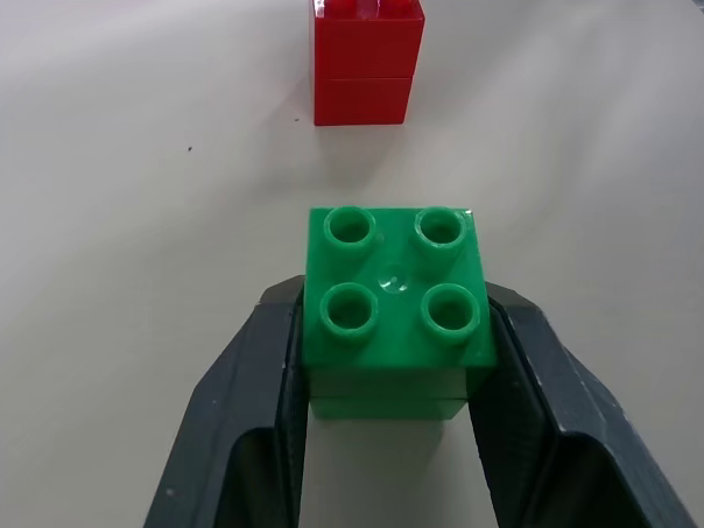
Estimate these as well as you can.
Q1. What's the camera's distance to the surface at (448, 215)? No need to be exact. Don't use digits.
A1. three inches

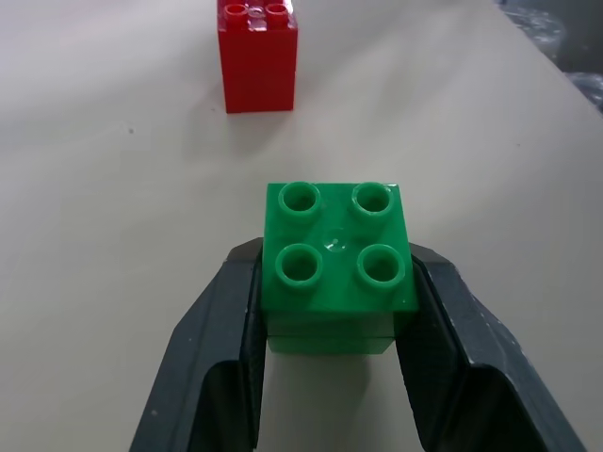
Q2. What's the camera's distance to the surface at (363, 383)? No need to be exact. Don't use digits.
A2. four inches

